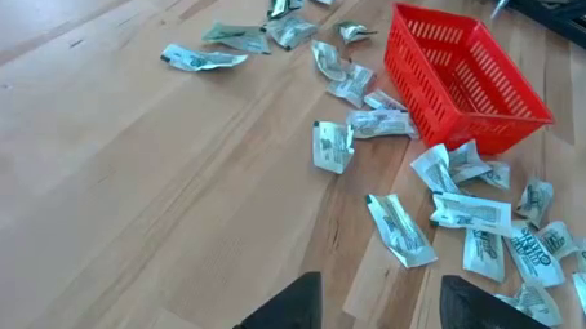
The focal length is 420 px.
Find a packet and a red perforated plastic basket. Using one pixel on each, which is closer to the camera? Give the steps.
Packet: pixel (404, 239), depth ≈ 29.7 cm
Red perforated plastic basket: pixel (470, 98), depth ≈ 43.7 cm
Depths: 29.7 < 43.7
Closer to the camera: packet
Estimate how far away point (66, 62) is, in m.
0.287
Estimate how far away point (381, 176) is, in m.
0.329
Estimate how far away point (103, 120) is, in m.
0.271
